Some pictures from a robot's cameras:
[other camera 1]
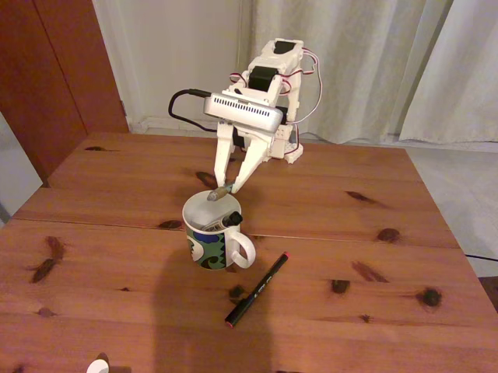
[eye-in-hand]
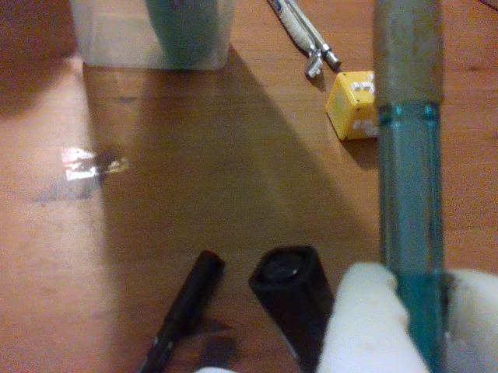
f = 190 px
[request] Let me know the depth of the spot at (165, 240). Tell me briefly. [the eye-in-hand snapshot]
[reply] About 0.142 m from the camera.
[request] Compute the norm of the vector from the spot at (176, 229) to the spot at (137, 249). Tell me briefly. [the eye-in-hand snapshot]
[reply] ~0.029 m
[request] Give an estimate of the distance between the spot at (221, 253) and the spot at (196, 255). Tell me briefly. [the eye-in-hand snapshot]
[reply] approx 0.018 m
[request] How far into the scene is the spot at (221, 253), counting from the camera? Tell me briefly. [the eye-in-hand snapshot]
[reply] About 0.143 m.
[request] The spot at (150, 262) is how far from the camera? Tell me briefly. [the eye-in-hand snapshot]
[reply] 0.137 m.
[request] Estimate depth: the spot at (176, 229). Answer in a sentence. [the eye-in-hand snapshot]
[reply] The spot at (176, 229) sits about 0.145 m away.
